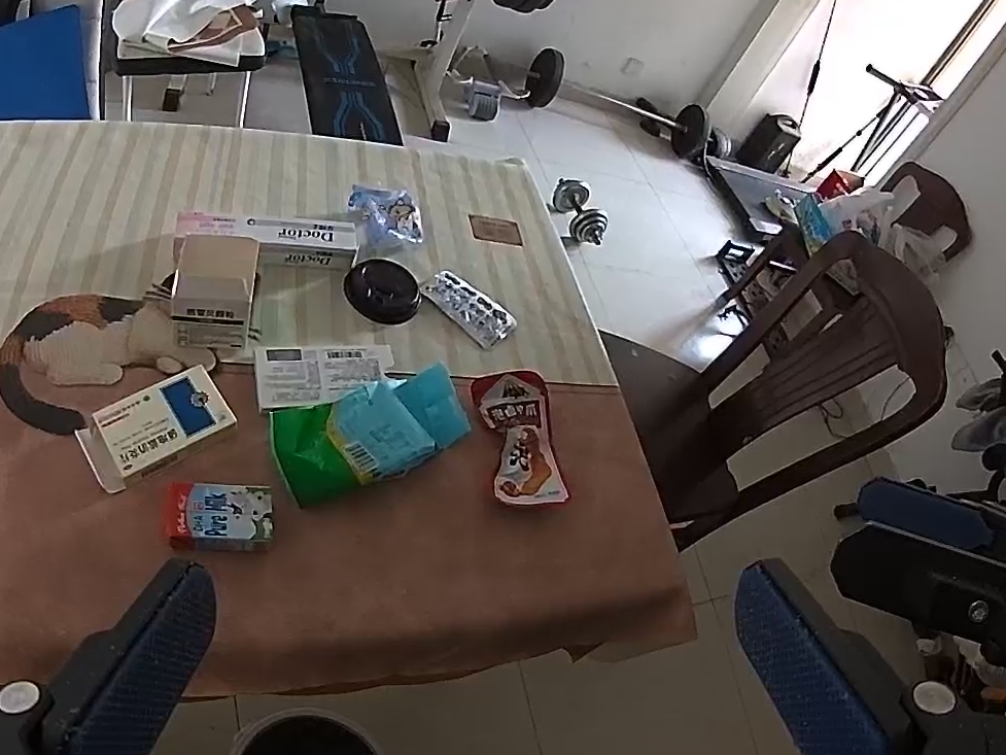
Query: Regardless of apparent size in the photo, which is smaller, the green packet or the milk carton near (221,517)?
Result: The milk carton.
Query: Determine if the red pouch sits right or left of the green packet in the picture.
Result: Right.
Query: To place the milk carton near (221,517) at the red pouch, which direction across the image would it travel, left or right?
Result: Right.
